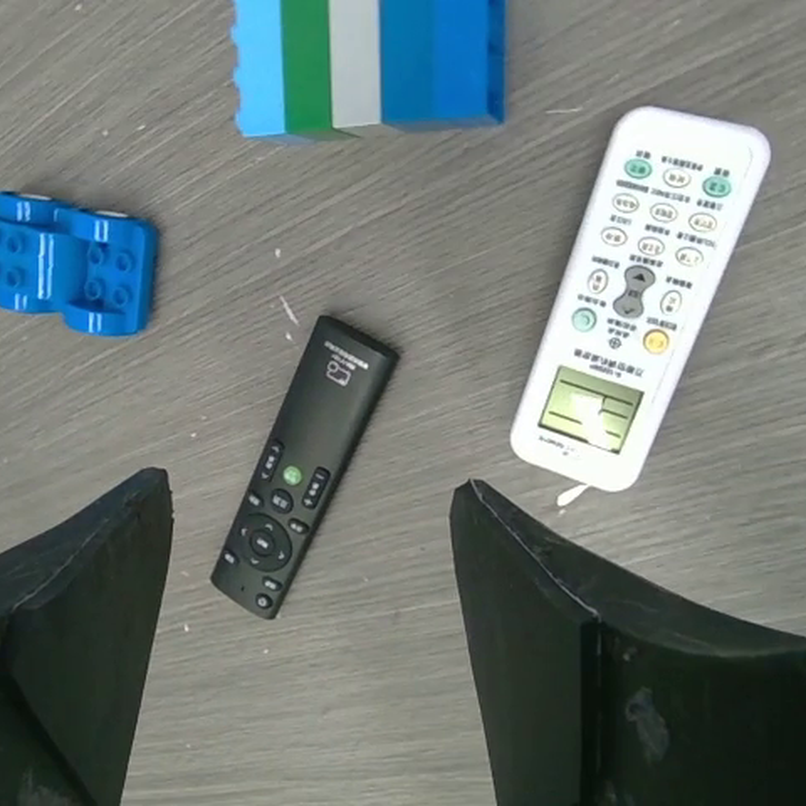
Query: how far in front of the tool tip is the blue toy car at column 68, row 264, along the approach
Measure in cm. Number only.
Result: 18.4
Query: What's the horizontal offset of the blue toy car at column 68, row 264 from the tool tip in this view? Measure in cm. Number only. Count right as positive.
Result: -11.8
